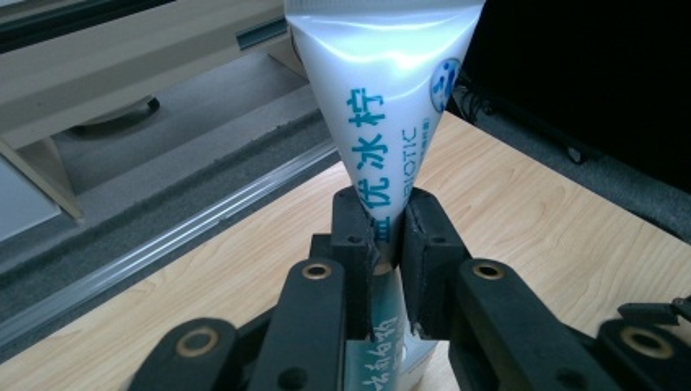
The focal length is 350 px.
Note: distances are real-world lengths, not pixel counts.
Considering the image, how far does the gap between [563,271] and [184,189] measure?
4.247 feet

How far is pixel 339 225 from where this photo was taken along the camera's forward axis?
8.4 cm

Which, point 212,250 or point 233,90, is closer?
point 212,250

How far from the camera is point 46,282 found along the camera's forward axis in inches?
44.05

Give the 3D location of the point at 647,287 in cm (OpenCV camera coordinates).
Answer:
(32.4, 9.9, 37.3)

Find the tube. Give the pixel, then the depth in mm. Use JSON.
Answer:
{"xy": [383, 123], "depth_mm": 74}

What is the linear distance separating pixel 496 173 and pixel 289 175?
0.94m

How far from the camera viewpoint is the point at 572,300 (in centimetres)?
37.0

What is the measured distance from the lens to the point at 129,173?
1433 millimetres

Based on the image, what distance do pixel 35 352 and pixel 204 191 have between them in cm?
100.8

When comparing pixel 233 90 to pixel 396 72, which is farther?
pixel 233 90

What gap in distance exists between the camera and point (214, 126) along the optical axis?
5.268 feet

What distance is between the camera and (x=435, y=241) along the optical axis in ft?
0.26

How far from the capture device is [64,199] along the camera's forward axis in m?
1.22

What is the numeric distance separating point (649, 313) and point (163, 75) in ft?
4.51

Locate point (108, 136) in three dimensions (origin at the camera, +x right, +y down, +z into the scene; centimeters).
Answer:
(-108.2, -27.0, 160.8)

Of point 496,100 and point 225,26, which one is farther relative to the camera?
point 496,100

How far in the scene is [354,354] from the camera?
0.11m
